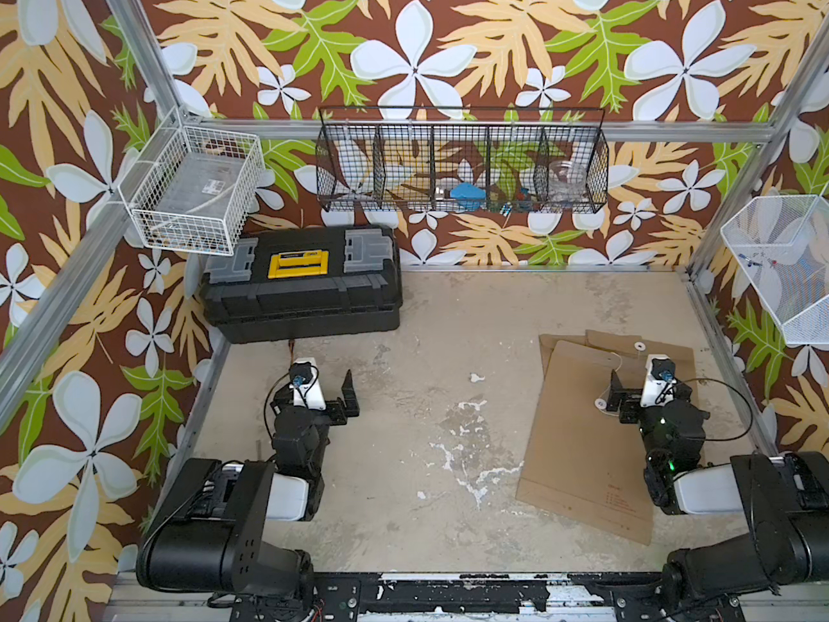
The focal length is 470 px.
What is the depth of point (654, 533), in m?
0.829
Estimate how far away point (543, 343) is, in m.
1.073
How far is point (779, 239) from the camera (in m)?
0.960
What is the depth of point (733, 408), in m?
0.987
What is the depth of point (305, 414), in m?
0.712
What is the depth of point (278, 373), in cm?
103.1
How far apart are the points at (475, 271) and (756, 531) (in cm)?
86.1
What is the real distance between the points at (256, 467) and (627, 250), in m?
1.041
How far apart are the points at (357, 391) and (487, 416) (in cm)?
28.2
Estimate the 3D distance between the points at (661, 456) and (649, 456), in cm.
2.9
